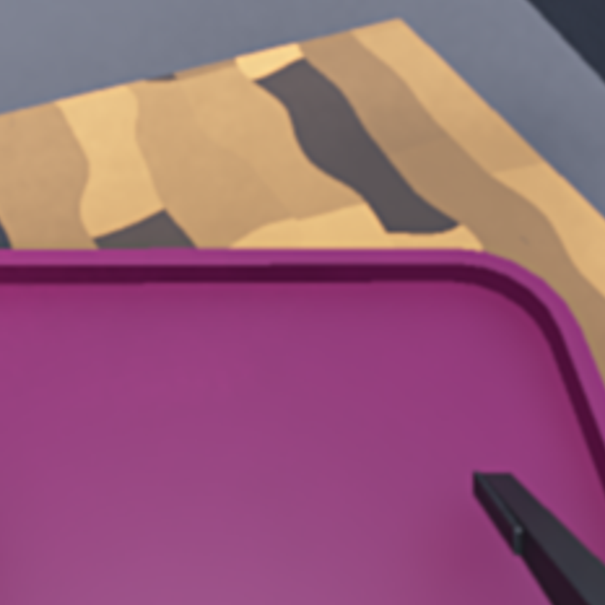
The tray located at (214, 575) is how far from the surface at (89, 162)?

Somewhere around 116 mm.

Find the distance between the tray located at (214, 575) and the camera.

I'd say 159 mm.

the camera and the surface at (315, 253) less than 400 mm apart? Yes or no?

Yes

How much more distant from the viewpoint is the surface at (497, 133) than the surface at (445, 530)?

Approximately 77 mm.

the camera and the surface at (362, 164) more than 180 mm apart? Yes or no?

Yes

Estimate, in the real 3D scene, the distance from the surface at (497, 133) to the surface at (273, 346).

roughly 106 mm

